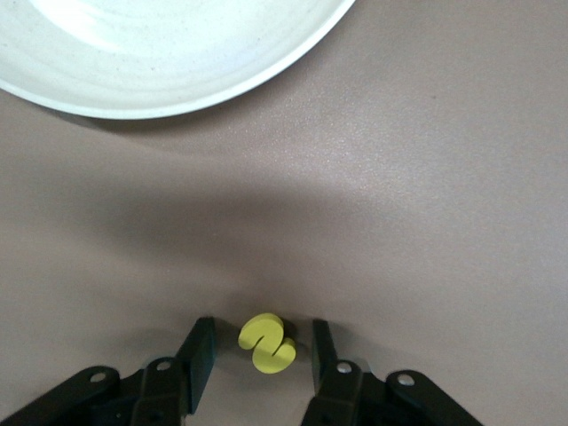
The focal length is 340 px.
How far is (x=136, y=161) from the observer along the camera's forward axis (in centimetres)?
15.0

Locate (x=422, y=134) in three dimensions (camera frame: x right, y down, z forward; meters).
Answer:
(0.059, -0.035, 0.148)

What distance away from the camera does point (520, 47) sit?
0.145 m

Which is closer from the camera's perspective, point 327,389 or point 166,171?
point 327,389

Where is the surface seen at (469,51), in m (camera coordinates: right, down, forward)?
(0.078, -0.070, 0.145)

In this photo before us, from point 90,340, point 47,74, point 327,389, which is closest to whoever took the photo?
point 327,389

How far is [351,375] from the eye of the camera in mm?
110

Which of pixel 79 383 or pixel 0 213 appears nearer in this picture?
pixel 79 383

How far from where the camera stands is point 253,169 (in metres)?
0.150

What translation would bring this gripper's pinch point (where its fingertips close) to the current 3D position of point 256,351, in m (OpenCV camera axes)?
(-0.002, 0.000, -0.015)

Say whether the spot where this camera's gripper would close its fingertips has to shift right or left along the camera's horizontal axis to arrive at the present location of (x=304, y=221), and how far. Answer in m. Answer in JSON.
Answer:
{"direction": "right", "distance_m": 0.019}

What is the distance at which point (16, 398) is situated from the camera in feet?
0.526

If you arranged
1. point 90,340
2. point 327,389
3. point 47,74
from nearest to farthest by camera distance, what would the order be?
point 327,389 → point 47,74 → point 90,340

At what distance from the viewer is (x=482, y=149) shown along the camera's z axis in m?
0.149

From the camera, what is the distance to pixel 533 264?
0.153m

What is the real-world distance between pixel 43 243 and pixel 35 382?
0.066 m

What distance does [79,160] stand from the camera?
15.1 cm

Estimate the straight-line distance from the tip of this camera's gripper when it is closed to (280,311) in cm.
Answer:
2.0

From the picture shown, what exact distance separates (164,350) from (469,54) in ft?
0.617

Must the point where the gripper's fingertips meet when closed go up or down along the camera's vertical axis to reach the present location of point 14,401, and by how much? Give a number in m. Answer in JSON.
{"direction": "down", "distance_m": 0.028}

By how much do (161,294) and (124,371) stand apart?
4.2 centimetres

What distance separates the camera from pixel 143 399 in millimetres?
91

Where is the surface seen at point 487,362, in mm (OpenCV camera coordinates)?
(93, 68, 157)

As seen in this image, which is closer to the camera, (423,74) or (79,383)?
(79,383)

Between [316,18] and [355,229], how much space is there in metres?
0.085

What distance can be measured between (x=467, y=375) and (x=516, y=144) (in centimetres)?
10.7

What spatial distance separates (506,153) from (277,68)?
0.106 m
